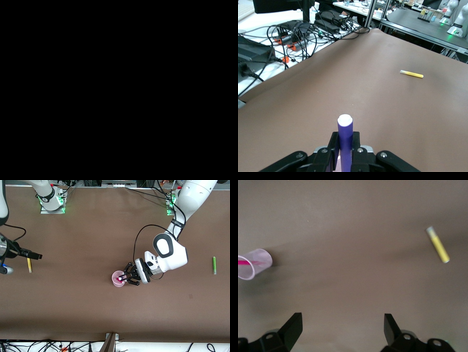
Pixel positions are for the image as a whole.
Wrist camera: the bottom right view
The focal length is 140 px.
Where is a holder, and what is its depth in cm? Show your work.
Position in the image: (259, 259)
Opposite edges: (249, 252), (257, 274)
Apparent size = sqrt((257 - 249)^2 + (274 - 252)^2) = 23 px
Actual size ≈ 8.2 cm
Depth = focal length * actual size / apparent size = 140 * 8.2 / 23 = 49.9 cm
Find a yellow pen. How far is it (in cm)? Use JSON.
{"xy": [438, 245], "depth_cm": 43.8}
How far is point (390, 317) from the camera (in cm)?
13.5
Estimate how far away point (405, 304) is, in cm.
54.9
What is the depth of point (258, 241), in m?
0.537
